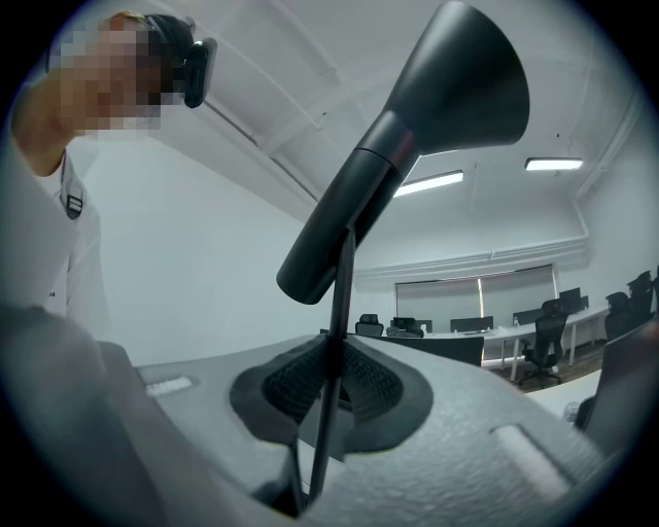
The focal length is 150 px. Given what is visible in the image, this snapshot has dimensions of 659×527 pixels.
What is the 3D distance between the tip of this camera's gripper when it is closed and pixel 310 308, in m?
2.263

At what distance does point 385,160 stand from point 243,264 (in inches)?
66.95

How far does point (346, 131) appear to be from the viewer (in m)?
1.816

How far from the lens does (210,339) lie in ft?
3.503

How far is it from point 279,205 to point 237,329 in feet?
6.040

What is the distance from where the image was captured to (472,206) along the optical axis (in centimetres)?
247.7

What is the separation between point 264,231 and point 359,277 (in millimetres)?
2469

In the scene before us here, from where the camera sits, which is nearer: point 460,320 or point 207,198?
point 207,198

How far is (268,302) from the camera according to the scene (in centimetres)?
167.5

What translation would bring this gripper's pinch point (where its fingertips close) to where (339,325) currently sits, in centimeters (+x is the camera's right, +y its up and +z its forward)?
(1.2, 0.6, 0.1)

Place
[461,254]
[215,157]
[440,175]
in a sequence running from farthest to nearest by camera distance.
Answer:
[461,254] > [440,175] > [215,157]

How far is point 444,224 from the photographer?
9.311 feet

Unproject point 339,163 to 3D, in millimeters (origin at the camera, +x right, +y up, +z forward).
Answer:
(114, 1634, 2362)

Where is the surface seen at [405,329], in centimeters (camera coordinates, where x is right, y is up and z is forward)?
(98.0, -93.9, 188.8)

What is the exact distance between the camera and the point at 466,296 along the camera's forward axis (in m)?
2.551

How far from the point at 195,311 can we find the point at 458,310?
13.385 feet

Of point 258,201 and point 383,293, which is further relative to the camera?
point 383,293

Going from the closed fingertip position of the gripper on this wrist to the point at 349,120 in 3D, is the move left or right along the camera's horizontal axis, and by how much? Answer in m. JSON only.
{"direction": "right", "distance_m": 0.236}

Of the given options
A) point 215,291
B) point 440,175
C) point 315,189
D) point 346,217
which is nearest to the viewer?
point 346,217

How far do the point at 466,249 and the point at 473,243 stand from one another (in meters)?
0.188

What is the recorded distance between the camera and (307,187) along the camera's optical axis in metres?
2.750

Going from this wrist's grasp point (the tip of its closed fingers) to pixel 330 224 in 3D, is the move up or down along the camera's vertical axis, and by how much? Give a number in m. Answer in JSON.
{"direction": "up", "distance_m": 0.080}

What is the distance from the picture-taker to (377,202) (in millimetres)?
116

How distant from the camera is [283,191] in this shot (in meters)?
2.396

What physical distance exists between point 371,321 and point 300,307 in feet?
4.462

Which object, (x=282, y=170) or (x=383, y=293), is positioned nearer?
(x=282, y=170)

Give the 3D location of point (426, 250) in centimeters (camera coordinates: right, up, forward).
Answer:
(195.9, 20.4, 294.5)
